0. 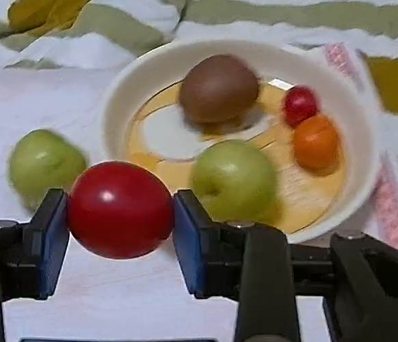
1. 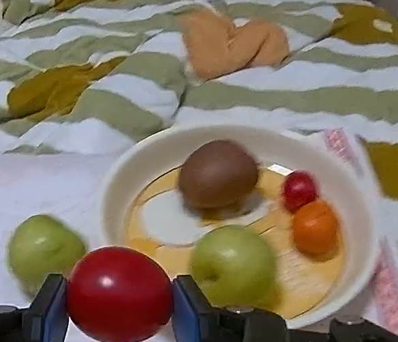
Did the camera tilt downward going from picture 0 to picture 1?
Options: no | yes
no
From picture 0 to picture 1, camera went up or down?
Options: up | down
up
